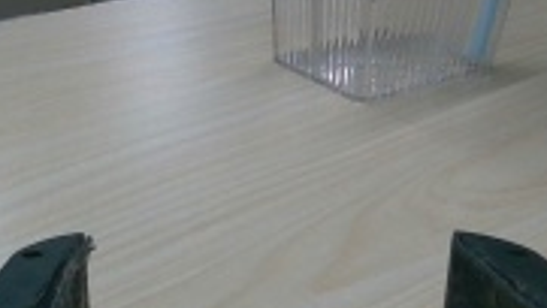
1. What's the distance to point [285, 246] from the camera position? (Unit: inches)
8.8in
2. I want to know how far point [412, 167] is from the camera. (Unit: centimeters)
27.6cm
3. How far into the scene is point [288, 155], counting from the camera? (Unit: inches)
11.1in
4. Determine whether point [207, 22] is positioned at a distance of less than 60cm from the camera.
yes
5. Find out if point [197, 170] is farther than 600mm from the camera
no
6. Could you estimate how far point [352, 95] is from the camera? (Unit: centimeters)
33.4cm
